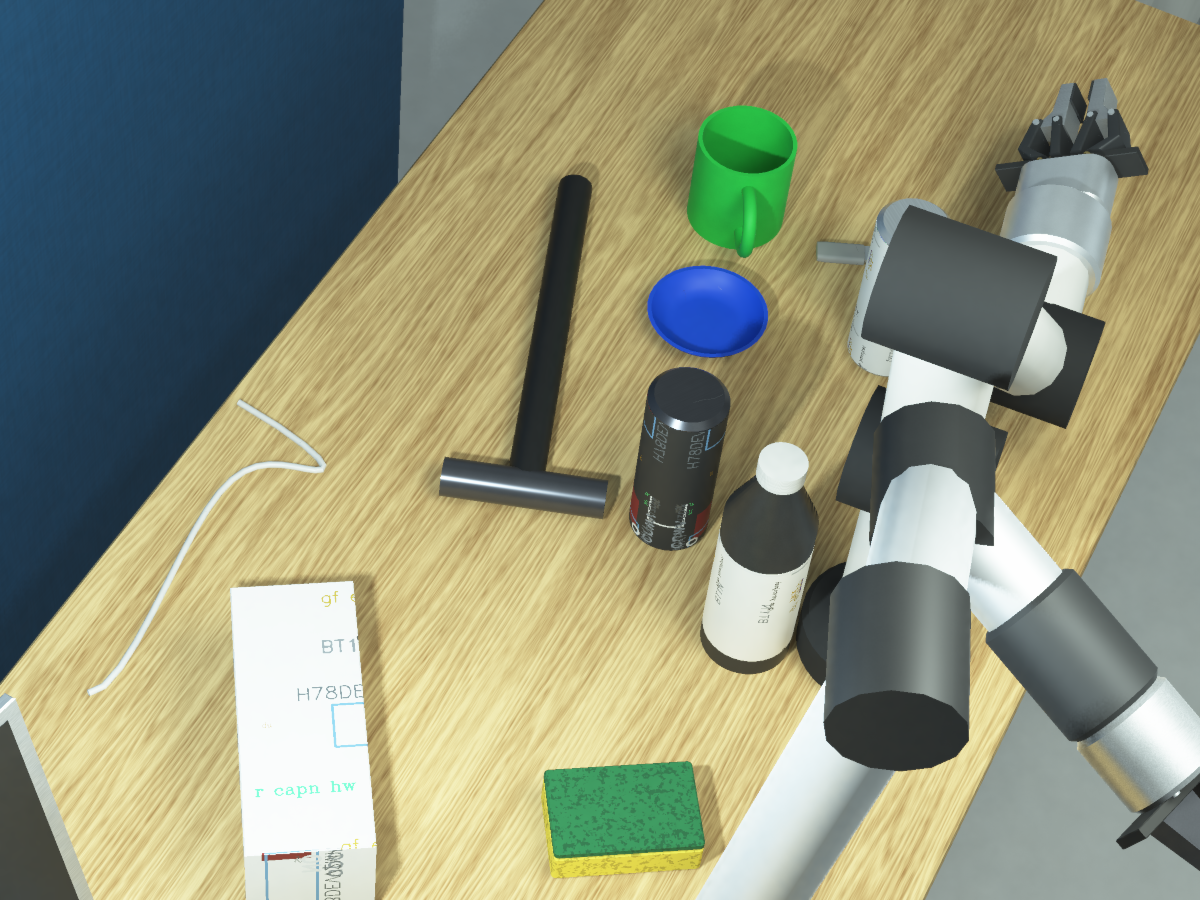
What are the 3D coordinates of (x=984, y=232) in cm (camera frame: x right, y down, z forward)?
(19.9, -11.3, 138.3)

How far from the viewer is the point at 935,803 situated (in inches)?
65.72

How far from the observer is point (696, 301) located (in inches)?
75.18

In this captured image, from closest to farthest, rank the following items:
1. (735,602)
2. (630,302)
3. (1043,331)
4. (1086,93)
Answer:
1. (1043,331)
2. (735,602)
3. (630,302)
4. (1086,93)

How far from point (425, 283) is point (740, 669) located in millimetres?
386

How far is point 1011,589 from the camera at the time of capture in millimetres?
1297

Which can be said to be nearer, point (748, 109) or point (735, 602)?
point (735, 602)

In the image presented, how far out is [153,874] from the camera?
159.3cm

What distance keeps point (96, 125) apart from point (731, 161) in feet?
1.644

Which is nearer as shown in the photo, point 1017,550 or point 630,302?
point 1017,550

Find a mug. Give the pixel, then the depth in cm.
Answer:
(741, 177), 189.2 cm

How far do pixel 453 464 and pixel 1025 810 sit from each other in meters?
1.136

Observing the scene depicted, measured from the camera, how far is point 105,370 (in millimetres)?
2284

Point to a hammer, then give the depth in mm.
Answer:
(540, 387), 1820 mm

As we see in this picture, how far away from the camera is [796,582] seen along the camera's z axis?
1.652 meters

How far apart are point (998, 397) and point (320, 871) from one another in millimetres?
536

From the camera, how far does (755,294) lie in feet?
6.241

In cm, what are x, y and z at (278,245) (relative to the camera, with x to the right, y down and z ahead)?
(-30.5, -19.4, 253.3)

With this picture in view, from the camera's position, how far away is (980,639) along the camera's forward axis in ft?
5.743
